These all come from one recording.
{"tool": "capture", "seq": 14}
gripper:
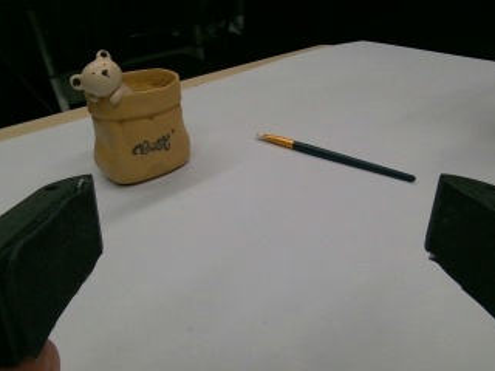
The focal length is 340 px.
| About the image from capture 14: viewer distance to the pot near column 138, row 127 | 26.1 centimeters |
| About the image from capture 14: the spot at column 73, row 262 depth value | 7.6 centimeters |
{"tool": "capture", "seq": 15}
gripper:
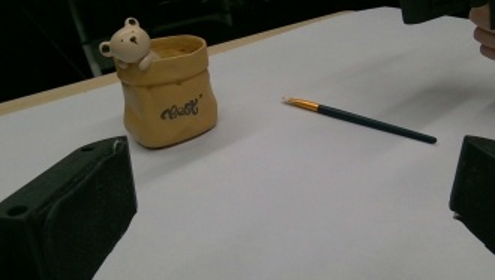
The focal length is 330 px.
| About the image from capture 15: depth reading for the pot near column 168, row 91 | 26.8 centimeters |
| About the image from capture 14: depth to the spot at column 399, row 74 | 49.8 centimeters |
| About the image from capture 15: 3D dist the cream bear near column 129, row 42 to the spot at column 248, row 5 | 160.1 centimeters |
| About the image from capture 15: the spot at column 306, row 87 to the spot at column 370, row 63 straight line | 10.9 centimeters |
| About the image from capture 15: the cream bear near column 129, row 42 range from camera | 23.9 centimeters |
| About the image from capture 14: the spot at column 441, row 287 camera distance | 19.2 centimeters |
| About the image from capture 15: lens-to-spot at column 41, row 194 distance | 6.5 centimeters |
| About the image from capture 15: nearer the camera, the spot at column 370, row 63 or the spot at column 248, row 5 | The spot at column 370, row 63 |
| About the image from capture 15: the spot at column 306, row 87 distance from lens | 37.3 centimeters |
